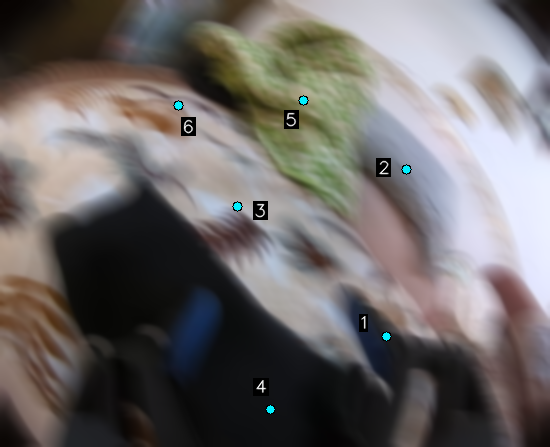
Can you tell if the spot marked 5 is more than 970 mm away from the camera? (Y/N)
N

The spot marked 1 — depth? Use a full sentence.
Relative to the camera, the spot marked 1 sits at a depth of 67 mm.

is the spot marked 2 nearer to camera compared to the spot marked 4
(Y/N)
N

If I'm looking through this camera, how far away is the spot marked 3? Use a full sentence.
The spot marked 3 has a depth from the camera of 302 mm.

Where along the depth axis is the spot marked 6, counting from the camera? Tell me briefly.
The depth at the spot marked 6 is 324 mm.

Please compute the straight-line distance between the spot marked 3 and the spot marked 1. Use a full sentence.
Going straight from the spot marked 3 to the spot marked 1 covers 268 mm.

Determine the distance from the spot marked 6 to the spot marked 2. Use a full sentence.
As the crow flies, the spot marked 6 to the spot marked 2 is 606 mm.

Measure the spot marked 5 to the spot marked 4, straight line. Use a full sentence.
Taking depth into account, the spot marked 5 and the spot marked 4 are 517 mm apart.

